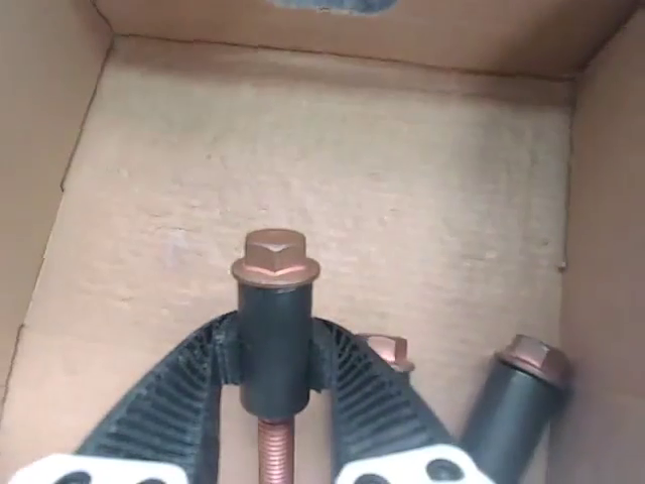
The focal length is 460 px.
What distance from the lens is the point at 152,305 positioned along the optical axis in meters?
0.17

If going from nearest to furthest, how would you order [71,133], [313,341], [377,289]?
[313,341], [377,289], [71,133]

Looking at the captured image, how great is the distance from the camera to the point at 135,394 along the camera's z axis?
8.9 centimetres

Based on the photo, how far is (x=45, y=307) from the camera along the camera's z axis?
172 mm

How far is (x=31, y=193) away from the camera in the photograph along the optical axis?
162mm

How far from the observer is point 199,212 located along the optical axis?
17.1cm

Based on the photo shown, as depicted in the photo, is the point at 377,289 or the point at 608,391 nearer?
the point at 608,391

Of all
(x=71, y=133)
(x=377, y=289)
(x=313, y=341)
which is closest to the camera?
(x=313, y=341)

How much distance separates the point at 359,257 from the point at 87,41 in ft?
0.42

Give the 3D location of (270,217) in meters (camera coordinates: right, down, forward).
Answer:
(-0.016, -0.006, 0.166)

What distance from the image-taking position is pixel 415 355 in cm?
14.7

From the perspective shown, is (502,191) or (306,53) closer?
(502,191)

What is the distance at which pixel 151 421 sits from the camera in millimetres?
83

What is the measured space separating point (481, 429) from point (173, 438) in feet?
0.29

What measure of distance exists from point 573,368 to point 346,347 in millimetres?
71

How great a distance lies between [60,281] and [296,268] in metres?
0.12

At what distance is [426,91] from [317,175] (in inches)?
1.99

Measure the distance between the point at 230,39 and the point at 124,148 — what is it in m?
0.06

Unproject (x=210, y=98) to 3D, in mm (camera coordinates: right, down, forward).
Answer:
(-42, -54, 182)

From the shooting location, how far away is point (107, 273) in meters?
0.17

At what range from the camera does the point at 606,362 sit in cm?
11.6

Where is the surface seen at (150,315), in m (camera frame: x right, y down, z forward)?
(-0.059, 0.029, 0.164)
